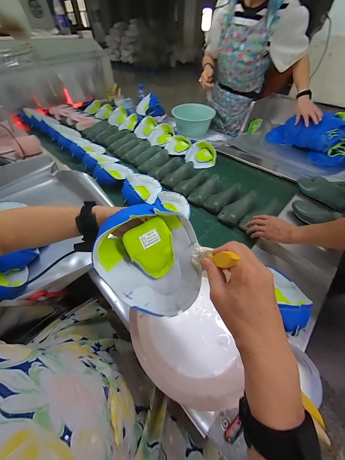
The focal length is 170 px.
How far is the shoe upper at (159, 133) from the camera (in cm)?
119.9
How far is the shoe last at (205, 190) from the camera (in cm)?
85.2
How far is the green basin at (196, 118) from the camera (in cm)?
130.6
